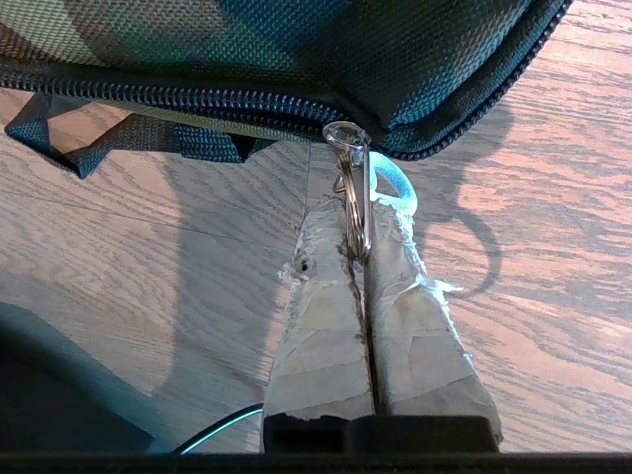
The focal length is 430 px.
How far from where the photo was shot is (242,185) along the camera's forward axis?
0.293 m

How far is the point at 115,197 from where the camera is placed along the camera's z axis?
32.0 cm

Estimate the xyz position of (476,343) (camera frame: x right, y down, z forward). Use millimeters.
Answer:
(127, 84, 333)

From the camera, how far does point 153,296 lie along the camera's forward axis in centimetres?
37.3

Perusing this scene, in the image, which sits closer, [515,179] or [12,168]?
[515,179]

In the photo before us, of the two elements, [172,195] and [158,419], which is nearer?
[172,195]

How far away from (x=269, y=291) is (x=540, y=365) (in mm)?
224

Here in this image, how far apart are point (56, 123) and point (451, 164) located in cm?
26.6

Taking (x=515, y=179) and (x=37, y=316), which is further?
(x=37, y=316)

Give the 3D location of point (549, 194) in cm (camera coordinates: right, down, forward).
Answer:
(14.2, -2.6, 25.6)

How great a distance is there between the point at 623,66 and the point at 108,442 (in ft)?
1.643

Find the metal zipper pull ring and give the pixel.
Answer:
(356,198)

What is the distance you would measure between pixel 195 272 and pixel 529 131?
25.9 centimetres

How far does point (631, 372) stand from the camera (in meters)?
0.322

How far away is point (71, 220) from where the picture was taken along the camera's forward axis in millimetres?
340

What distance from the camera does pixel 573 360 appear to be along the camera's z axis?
0.325 meters

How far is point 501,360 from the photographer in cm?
33.8

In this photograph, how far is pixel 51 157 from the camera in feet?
1.004
